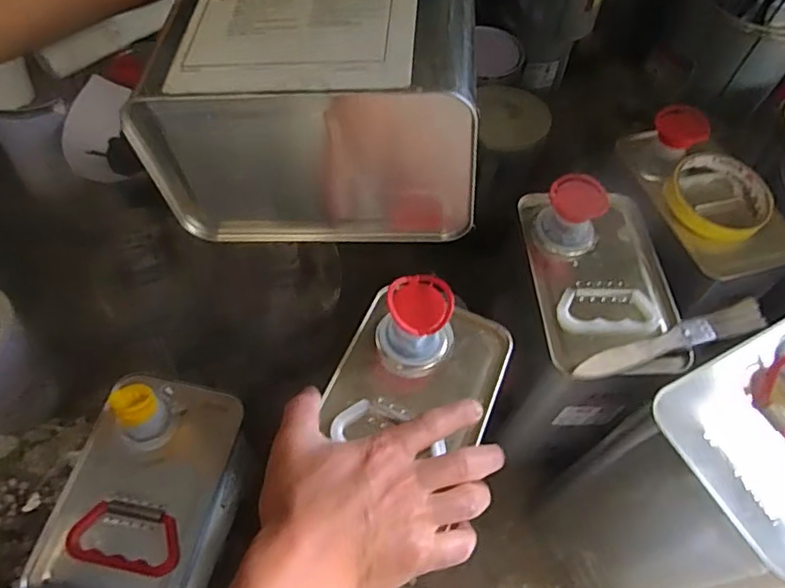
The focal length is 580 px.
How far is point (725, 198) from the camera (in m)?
0.49
